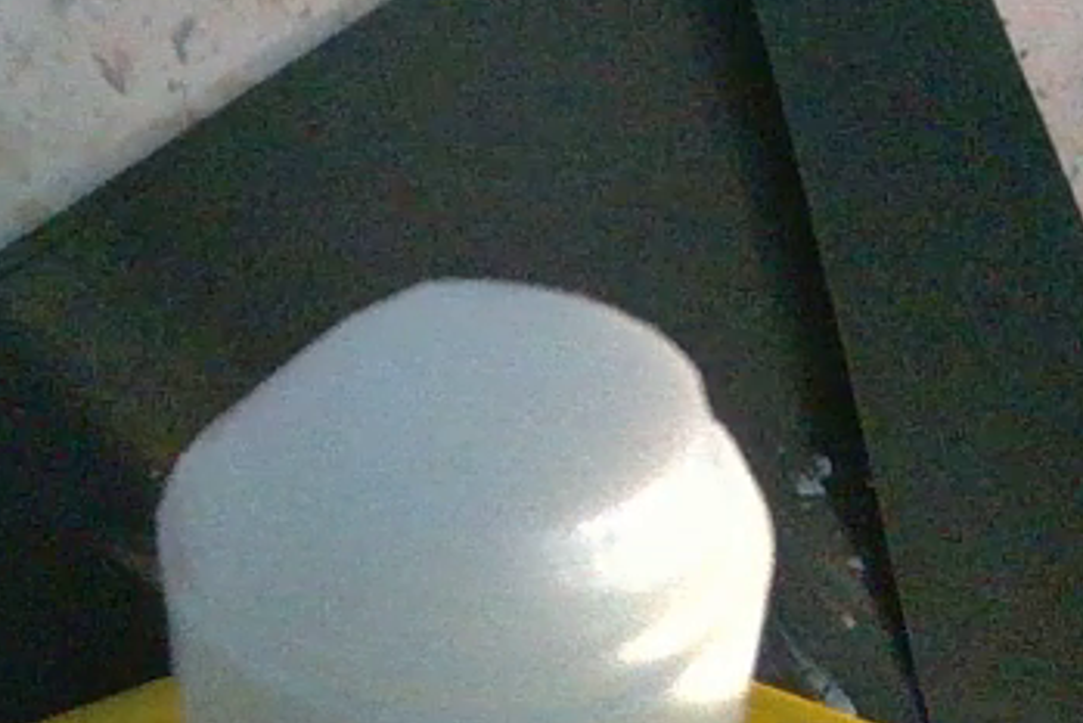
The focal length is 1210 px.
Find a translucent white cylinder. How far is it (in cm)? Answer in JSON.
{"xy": [467, 556], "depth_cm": 4.1}
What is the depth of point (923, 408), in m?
0.120
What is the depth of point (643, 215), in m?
0.108
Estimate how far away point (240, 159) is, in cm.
9.3
